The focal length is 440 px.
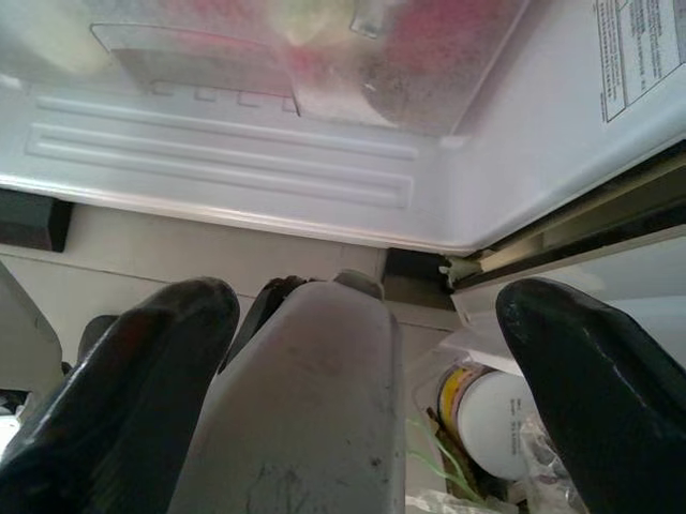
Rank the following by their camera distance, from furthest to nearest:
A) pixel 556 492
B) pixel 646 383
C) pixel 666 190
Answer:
1. pixel 556 492
2. pixel 666 190
3. pixel 646 383

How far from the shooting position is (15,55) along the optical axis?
44.1 cm

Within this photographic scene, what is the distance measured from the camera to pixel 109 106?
1.567 ft

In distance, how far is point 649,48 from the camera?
17.2 cm

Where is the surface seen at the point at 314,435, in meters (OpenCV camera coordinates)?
(-0.007, 0.040, 0.095)

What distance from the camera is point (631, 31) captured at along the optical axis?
0.599 ft

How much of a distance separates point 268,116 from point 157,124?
0.125 metres

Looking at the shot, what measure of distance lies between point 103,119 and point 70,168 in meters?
0.066

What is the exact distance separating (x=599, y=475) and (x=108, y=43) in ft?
1.544

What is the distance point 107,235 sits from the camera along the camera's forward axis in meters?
0.567

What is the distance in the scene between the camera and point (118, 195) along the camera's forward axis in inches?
18.56

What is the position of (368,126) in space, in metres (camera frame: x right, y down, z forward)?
(0.026, -0.133, 0.456)

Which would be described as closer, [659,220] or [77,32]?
[659,220]

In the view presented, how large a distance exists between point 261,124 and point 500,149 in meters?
0.254

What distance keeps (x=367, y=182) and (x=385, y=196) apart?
0.081 feet

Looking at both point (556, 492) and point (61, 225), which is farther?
point (61, 225)

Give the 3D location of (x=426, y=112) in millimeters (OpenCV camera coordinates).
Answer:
(78, -133, 407)

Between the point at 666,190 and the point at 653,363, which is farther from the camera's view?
the point at 666,190

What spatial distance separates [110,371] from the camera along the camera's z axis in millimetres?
61

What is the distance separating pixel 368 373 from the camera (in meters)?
0.120

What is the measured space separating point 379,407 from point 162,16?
0.356 meters

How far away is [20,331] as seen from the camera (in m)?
0.348

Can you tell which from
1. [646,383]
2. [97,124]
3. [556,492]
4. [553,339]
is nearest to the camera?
[646,383]
